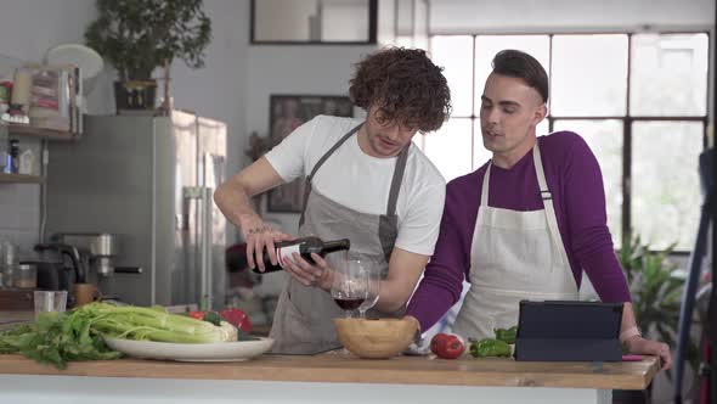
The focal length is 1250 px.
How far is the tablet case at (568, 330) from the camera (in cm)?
277.9
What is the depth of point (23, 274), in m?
5.312
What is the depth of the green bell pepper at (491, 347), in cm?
291.8
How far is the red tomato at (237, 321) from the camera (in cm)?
327.9
